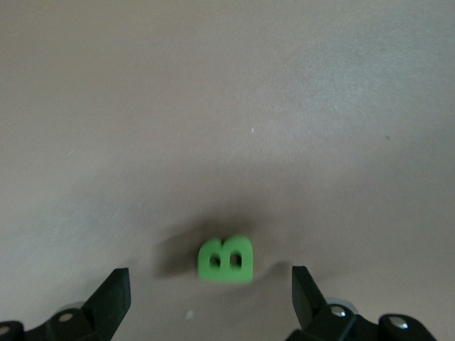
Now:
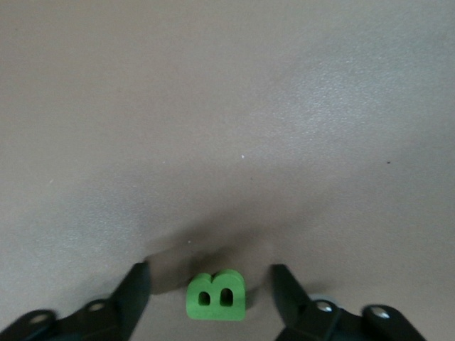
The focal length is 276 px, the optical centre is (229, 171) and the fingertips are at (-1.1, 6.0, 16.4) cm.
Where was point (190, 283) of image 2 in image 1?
[201, 246]
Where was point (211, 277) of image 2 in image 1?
[222, 241]
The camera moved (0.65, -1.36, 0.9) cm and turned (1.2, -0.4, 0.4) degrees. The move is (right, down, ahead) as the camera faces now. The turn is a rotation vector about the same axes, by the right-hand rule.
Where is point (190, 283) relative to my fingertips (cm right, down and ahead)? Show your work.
Match in image 1: (201, 246)
Lens distortion: small
Without the rotation = (201, 246) rotated by (-1.2, 0.4, -0.4) degrees = (203, 252)
Parallax in y = 252 − 283 = -31 px
Pixels from centre = 252 − 171 = 81 px
Depth = (focal length × move down − pixels from centre × move ahead) / parallax = (276 × (-1.36) − 81 × 0.9) / (-31) = (-375.36 − 72.9) / (-31) = -448.26 / (-31) = 14.5 cm
Right of the camera = (x − centre x) × depth / focal length = (190 − 229) × 14.5 / 276 = -2.0 cm
Down from the camera = (y − centre y) × depth / focal length = (283 − 171) × 14.5 / 276 = 5.9 cm
Offset = (right, down, depth) − fingertips = (-2.0, 5.9, 14.5) − (-1.1, 6.0, 16.4) = (-0.9, -0.1, -1.9) cm
Is that point where the fingertips would close? yes
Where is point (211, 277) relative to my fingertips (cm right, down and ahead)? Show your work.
Match in image 1: (222, 241)
Lens distortion: small
Without the rotation = (222, 241) rotated by (-1.2, 0.4, -0.4) degrees = (224, 247)
Parallax in y = 247 − 277 = -30 px
Pixels from centre = 247 − 171 = 76 px
Depth = (focal length × move down − pixels from centre × move ahead) / parallax = (276 × (-1.36) − 76 × 0.9) / (-30) = (-375.36 − 68.4) / (-30) = -443.76 / (-30) = 14.8 cm
Right of the camera = (x − centre x) × depth / focal length = (211 − 229) × 14.8 / 276 = -1.0 cm
Down from the camera = (y − centre y) × depth / focal length = (277 − 171) × 14.8 / 276 = 5.7 cm
Offset = (right, down, depth) − fingertips = (-1.0, 5.7, 14.8) − (-1.1, 6.0, 16.4) = (0.1, -0.3, -1.6) cm
Is that point where the fingertips would close? yes
